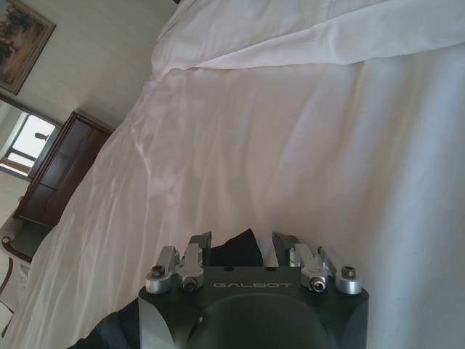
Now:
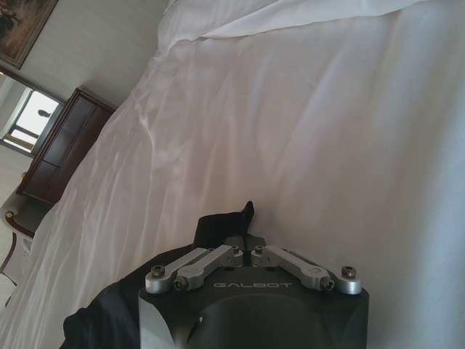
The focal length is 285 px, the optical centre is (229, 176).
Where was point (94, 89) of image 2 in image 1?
[90, 111]
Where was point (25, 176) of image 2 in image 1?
[22, 200]
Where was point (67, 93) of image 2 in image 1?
[64, 116]
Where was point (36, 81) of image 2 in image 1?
[33, 105]
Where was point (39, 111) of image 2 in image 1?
[36, 134]
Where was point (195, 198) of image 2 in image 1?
[188, 228]
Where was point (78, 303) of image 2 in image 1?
[77, 334]
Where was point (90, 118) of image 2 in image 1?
[87, 140]
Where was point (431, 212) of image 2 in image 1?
[389, 250]
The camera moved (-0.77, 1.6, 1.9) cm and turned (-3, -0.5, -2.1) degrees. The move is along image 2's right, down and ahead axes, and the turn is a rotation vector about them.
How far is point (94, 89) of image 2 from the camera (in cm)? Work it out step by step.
Same point in image 1: (90, 111)
Lens distortion: small
Corrected for the turn = (90, 111) rotated by (3, 0.5, 2.1) degrees = (94, 90)
Parallax in y = 90 − 89 = 1 px, too small to triangulate
Depth ≈ 300.9 cm
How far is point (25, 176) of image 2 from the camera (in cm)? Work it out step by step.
Same point in image 1: (22, 200)
Lens distortion: small
Corrected for the turn = (22, 200) rotated by (3, 0.5, 2.1) degrees = (26, 177)
Parallax in x = 26 − 25 = 1 px, too small to triangulate
Depth ≈ 261.9 cm
